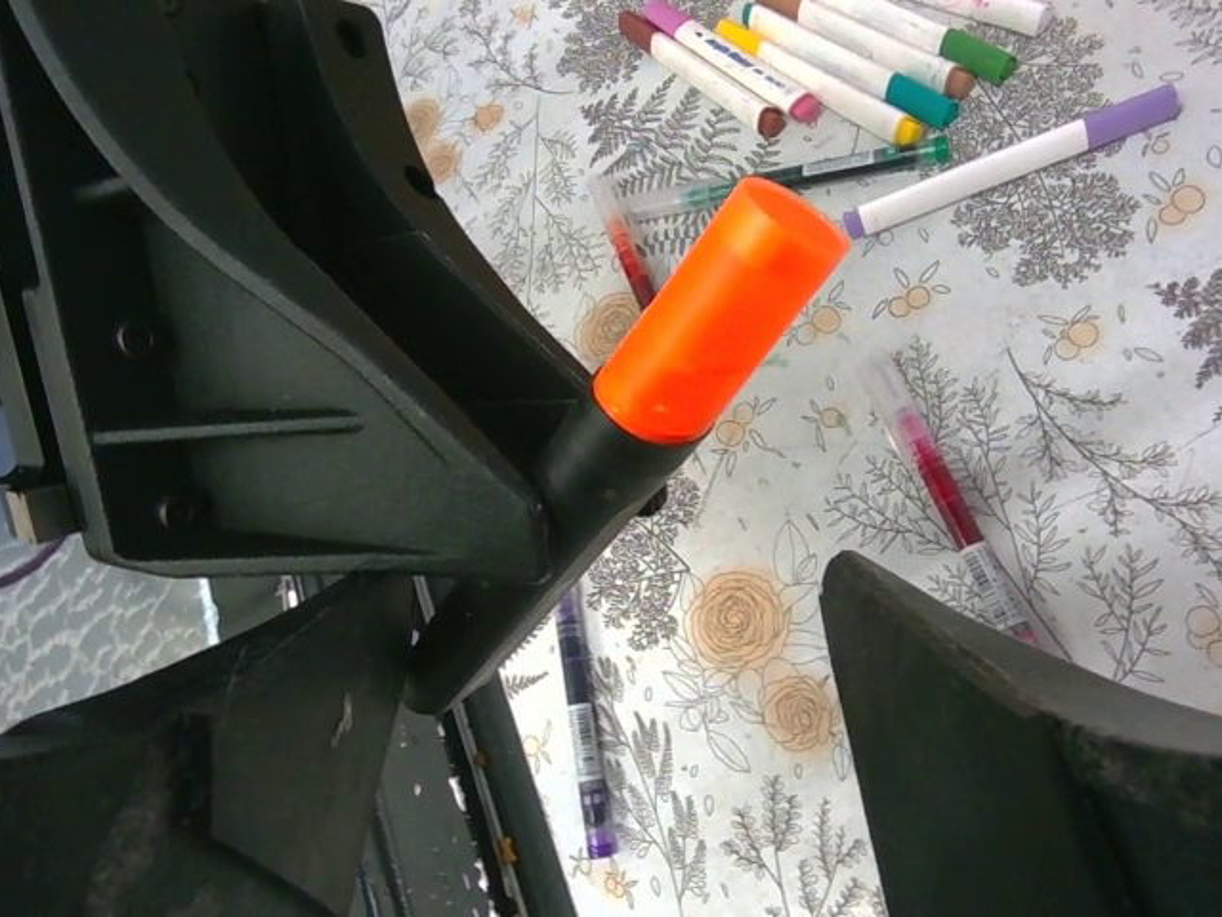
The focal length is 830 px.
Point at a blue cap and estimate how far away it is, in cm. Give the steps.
Position in the image: (909, 94)
Edges: (889, 86), (954, 119)
Size in the image = sqrt((954 - 889)^2 + (119 - 86)^2) = 73 px
Actual size: about 3.1 cm
Depth = focal length * actual size / size in the image = 830 * 3.1 / 73 = 35.2 cm
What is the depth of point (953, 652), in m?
0.094
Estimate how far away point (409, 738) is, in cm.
37.5
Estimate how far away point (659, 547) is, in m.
0.347
